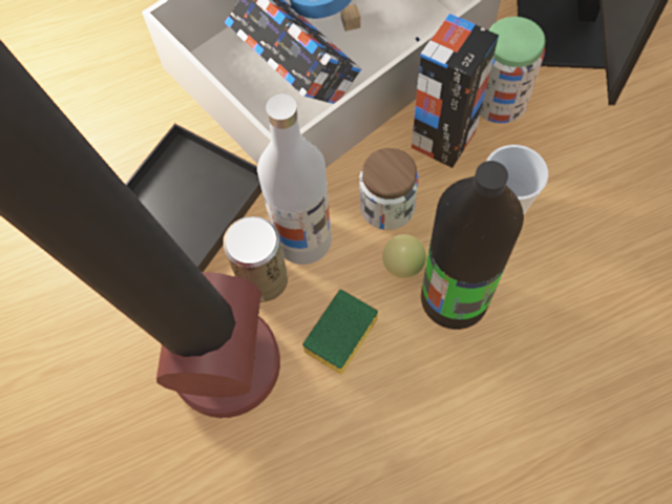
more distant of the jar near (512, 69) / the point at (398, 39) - The point at (398, 39)
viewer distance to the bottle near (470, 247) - 29.1 in
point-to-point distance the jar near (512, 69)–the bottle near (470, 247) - 13.3 in
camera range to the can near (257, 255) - 34.3 in
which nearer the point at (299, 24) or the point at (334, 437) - The point at (334, 437)
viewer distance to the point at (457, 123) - 37.6 in
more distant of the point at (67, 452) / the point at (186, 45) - The point at (186, 45)
